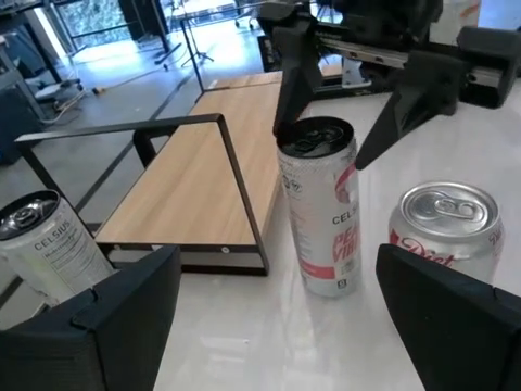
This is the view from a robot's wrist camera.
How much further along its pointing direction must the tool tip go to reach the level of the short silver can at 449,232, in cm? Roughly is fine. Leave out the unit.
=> 9
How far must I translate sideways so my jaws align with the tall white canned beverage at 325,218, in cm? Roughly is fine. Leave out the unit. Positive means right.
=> +5
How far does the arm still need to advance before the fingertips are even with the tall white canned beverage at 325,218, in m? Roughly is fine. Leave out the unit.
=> 0.15
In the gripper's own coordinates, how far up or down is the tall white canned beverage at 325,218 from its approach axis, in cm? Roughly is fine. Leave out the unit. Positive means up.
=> -5
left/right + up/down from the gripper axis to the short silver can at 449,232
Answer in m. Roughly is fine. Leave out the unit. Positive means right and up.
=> +0.11, -0.03
